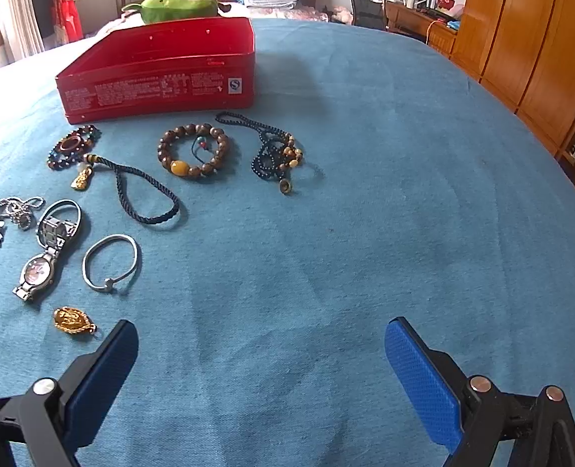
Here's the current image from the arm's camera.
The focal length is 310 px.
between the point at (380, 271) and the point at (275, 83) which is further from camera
The point at (275, 83).
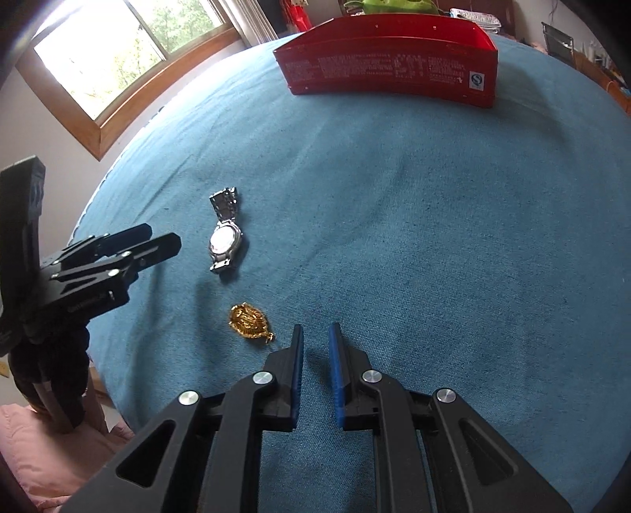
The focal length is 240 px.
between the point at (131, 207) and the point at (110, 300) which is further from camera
The point at (131, 207).
